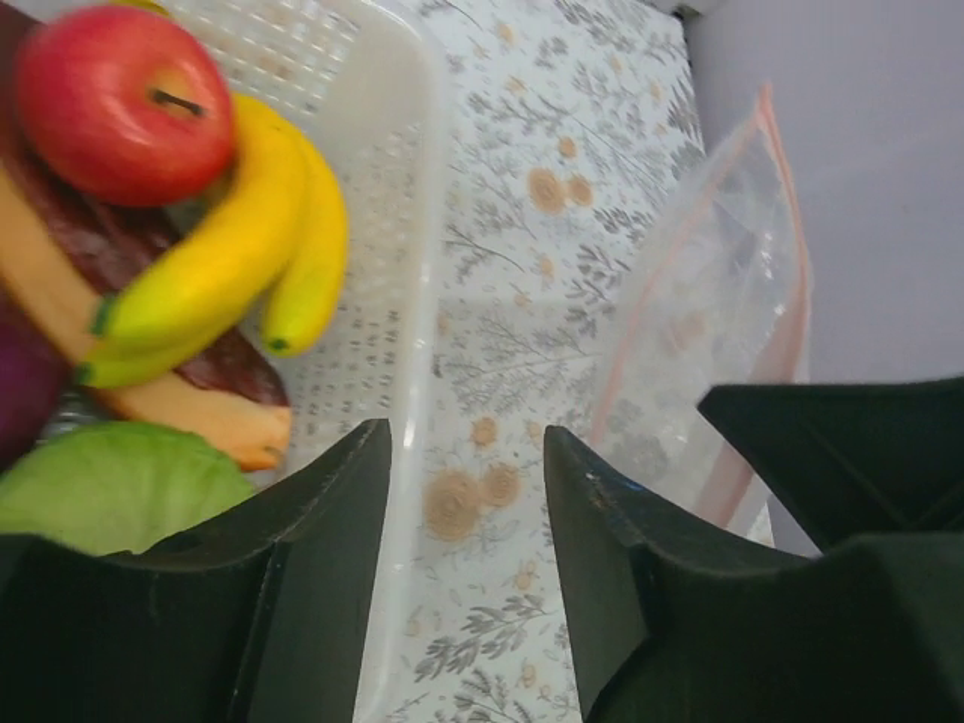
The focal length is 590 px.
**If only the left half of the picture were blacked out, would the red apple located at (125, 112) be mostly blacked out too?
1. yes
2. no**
1

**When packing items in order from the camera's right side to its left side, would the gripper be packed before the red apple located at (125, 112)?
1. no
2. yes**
2

